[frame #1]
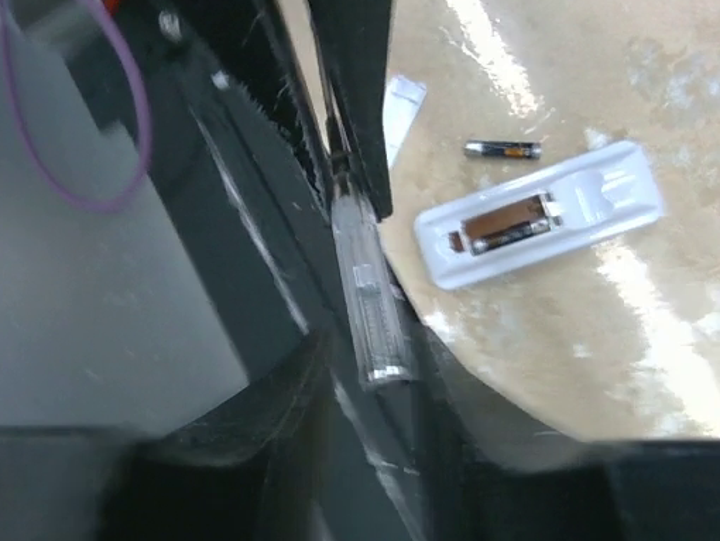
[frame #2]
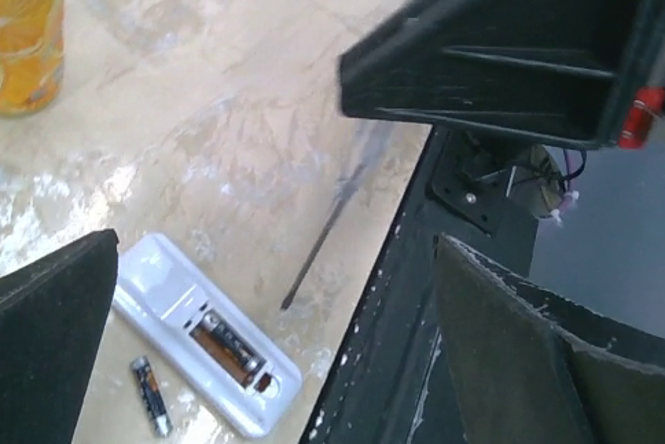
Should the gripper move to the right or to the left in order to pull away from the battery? Right.
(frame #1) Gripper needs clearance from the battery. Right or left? Left.
